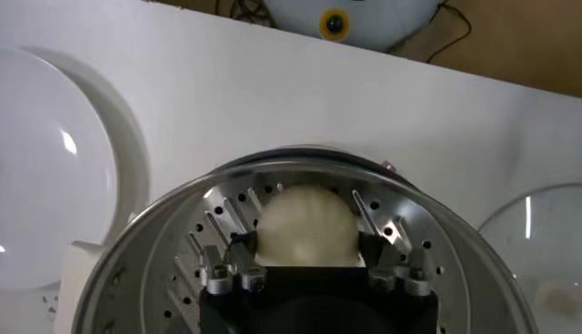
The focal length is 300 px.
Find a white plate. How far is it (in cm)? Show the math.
Pixel: (57, 160)
Opposite edges: (58, 71), (58, 279)
Size in pixels = 279 − 71 = 208 px
Real size ≈ 27.9 cm
Distance from the camera = focal length × real size ÷ size in pixels = 300 × 27.9 ÷ 208 = 40.2 cm
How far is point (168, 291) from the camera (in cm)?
26.0
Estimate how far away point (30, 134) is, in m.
0.395
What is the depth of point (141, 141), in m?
0.392
